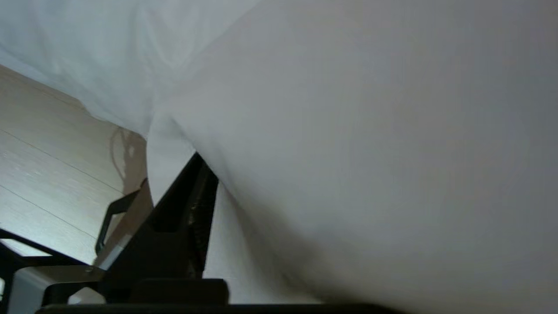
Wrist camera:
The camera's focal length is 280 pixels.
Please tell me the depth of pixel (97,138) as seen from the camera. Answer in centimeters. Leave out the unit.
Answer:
96.4
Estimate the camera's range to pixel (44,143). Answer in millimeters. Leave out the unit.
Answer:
1004
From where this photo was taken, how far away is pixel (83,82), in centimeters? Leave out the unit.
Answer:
27.9
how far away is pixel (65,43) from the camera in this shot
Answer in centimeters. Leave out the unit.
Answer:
25.9
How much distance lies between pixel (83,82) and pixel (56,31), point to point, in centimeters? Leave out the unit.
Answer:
4.8
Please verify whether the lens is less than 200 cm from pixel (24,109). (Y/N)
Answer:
Y.
